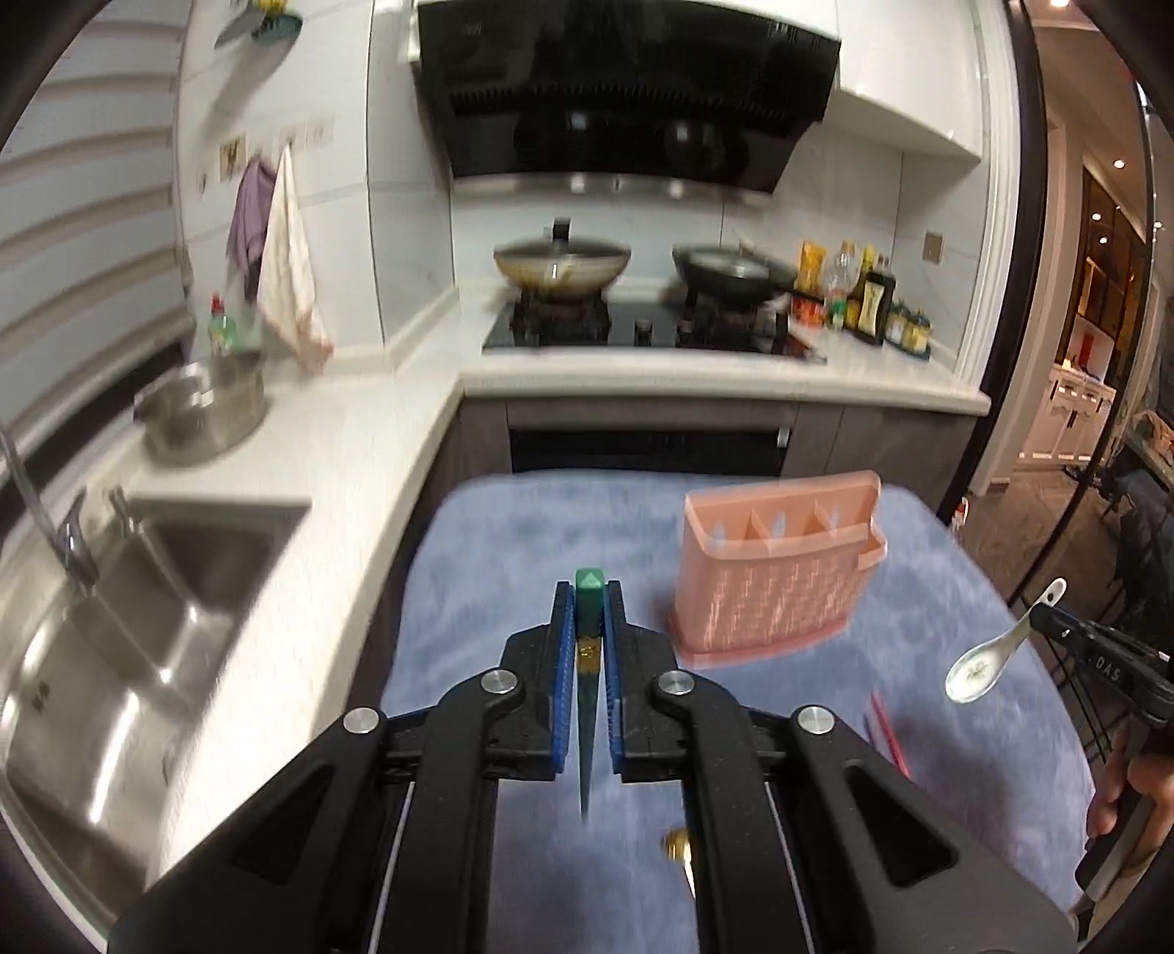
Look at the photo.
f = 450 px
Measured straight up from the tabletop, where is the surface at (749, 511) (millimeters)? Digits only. 123
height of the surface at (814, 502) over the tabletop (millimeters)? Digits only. 125
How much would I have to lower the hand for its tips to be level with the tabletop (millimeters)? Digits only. 244
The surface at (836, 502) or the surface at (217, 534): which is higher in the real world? surface at (836, 502)
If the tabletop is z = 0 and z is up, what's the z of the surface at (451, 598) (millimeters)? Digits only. 0
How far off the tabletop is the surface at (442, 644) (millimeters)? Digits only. 0
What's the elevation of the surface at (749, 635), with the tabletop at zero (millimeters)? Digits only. 33
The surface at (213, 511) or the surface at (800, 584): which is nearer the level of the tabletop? surface at (213, 511)
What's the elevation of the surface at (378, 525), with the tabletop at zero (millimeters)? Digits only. 58
